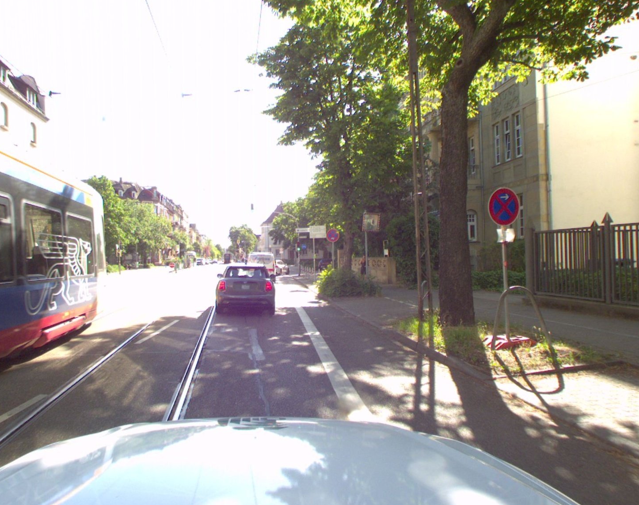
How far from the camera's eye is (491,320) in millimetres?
9131

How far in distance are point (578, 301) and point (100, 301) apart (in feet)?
37.2

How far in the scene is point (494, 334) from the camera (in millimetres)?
7912

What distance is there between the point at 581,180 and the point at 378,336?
57.4 ft

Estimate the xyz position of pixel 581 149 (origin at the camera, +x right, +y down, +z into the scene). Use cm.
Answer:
(1164, -468, 2216)

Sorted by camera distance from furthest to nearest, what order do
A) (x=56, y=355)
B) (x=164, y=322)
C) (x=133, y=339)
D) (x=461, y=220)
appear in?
(x=164, y=322)
(x=461, y=220)
(x=133, y=339)
(x=56, y=355)

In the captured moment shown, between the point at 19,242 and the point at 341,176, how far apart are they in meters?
13.0

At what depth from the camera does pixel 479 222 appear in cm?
2612

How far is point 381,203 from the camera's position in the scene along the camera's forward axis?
78.5 feet

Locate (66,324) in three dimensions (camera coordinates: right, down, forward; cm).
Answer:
(-465, 131, 716)

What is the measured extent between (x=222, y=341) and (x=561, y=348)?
5330 millimetres

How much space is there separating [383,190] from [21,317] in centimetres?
1843

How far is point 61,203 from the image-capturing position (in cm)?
703

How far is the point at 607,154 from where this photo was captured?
22.4 m

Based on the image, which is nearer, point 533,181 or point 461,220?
point 461,220

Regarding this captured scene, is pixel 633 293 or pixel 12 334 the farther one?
pixel 633 293

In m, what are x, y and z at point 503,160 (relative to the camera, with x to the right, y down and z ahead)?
(9.22, -4.73, 24.38)

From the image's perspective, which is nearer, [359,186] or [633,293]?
[633,293]

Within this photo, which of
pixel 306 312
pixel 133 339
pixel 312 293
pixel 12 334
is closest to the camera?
pixel 12 334

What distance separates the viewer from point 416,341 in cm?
814

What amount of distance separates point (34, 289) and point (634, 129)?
25779 millimetres

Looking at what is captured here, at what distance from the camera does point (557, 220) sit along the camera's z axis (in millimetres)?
21944

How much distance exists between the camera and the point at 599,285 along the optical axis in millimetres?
11596
